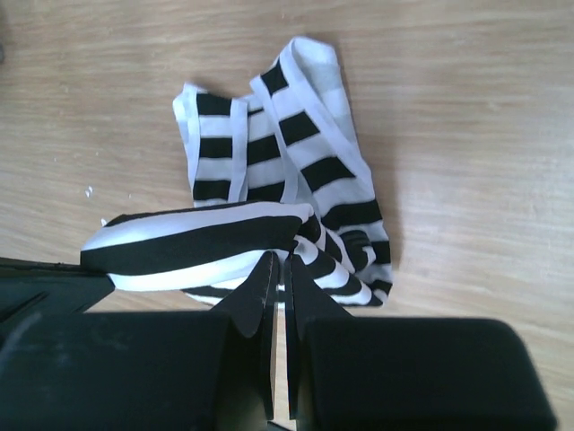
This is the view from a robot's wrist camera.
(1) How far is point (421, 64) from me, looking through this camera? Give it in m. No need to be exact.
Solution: 0.22 m.
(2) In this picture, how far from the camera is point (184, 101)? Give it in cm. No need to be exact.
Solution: 30 cm.
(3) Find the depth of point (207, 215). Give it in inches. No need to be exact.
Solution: 7 in.
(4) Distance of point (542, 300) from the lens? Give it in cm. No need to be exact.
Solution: 24 cm.
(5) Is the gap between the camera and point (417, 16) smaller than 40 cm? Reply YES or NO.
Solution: YES.
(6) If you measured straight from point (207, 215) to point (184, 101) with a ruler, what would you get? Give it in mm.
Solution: 163 mm.
